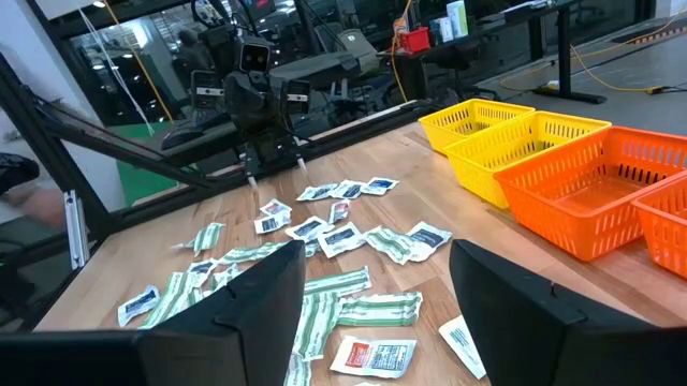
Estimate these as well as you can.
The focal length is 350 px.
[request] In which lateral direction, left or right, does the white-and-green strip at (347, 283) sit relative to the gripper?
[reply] left
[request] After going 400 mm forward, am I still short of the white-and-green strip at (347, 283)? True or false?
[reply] false
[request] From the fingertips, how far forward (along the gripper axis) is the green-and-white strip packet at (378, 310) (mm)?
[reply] 162 mm
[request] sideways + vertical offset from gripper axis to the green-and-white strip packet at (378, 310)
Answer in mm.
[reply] right: 14 mm, down: 155 mm
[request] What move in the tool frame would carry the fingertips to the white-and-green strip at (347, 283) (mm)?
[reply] left: 15 mm, down: 158 mm, forward: 208 mm
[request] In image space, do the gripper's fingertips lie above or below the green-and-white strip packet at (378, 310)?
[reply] above
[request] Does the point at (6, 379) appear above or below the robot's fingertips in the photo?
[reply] below
